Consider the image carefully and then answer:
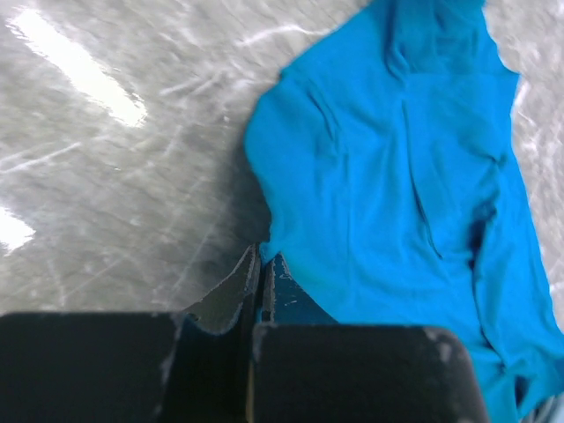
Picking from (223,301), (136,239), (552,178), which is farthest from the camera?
(552,178)

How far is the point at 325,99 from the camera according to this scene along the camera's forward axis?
228mm

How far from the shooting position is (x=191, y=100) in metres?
0.196

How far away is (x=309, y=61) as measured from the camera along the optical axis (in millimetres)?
224

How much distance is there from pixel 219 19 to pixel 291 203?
115mm

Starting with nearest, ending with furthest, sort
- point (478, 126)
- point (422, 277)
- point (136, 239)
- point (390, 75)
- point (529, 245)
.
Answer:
point (136, 239)
point (390, 75)
point (478, 126)
point (422, 277)
point (529, 245)

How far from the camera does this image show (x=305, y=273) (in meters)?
0.234

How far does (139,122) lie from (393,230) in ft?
0.642

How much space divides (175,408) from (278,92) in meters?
0.203

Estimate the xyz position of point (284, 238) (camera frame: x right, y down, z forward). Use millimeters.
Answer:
(2, 16, 220)

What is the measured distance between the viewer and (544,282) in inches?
16.05

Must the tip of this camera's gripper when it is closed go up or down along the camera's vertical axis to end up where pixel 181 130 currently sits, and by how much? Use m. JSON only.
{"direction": "up", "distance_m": 0.065}

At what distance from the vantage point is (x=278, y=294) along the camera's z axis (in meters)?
0.091

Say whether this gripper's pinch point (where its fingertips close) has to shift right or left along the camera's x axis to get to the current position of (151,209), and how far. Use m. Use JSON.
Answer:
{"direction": "left", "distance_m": 0.067}

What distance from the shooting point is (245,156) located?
218 mm

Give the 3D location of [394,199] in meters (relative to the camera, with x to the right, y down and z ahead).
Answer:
(0.088, -0.011, 0.266)

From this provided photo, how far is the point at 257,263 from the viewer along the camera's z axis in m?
0.121

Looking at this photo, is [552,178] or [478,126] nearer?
[478,126]

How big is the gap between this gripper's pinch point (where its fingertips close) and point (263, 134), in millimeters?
91

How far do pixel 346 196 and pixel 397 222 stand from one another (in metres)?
0.054

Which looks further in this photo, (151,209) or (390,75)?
(390,75)

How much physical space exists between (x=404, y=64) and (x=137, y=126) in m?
0.189

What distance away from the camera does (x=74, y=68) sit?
0.166 meters

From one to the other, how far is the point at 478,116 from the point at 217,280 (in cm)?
24.0

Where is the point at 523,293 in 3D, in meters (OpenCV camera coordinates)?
(0.271, 0.090, 0.382)

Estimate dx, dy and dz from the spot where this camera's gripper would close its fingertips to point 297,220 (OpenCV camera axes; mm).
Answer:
(17, -13, 77)

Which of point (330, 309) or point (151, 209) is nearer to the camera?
point (151, 209)
